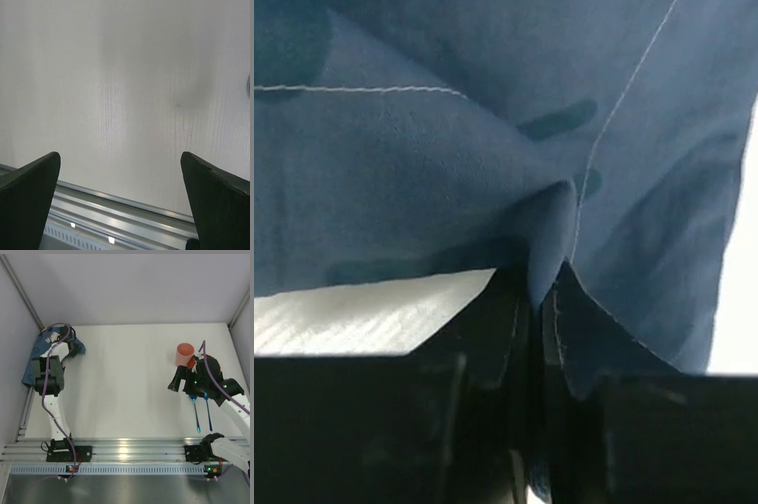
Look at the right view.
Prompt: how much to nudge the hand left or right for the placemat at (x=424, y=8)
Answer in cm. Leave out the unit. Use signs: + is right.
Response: -2.5

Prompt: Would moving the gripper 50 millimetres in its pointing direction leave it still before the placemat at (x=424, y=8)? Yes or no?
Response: no

